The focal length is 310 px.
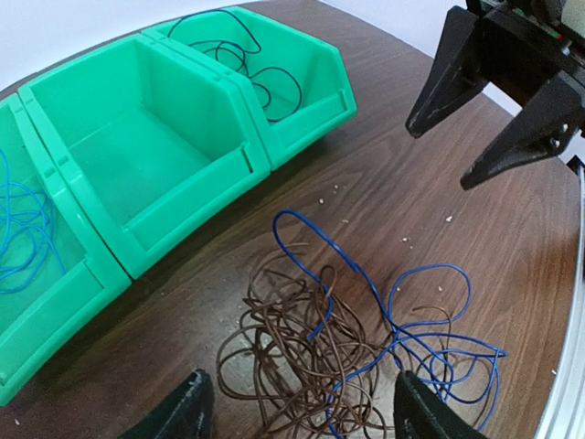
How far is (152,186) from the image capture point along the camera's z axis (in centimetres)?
22.1

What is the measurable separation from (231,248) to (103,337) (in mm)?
107

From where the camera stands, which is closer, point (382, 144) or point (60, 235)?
point (60, 235)

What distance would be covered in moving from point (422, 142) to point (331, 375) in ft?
0.880

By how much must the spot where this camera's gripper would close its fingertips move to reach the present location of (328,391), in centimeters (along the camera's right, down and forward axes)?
(1.6, 4.6, 7.6)

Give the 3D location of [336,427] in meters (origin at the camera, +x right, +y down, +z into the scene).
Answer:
(0.022, 0.119, 0.158)

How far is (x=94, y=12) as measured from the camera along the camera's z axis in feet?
1.051

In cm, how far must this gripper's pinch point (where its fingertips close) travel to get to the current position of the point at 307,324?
9.9

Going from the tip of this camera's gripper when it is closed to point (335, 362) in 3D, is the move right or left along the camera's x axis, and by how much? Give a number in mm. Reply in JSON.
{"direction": "right", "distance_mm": 21}

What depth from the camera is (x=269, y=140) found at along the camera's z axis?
0.684 ft

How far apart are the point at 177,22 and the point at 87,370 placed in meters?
0.296

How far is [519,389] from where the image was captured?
0.184 metres

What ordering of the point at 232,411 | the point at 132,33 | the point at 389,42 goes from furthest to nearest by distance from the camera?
the point at 389,42, the point at 132,33, the point at 232,411

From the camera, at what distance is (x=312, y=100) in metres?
0.291

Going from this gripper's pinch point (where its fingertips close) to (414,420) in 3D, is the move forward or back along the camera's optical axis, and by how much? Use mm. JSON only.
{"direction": "back", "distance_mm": 21}

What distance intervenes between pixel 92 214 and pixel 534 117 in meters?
0.219

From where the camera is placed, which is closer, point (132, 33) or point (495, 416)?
point (495, 416)

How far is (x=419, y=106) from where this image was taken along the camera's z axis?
0.152 metres

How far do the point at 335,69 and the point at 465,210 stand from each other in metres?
0.186

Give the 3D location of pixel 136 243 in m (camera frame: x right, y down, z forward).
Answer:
(-0.090, 0.008, 0.153)

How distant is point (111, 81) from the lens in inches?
8.59

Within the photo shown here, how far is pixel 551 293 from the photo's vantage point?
0.243 meters

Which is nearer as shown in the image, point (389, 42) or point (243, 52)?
point (243, 52)

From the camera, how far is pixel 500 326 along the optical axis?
21.3cm

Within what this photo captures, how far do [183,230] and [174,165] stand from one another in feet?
0.284

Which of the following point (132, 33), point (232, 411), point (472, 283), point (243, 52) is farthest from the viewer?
point (132, 33)

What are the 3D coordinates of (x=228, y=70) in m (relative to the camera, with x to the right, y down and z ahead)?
(-0.050, -0.110, 0.192)
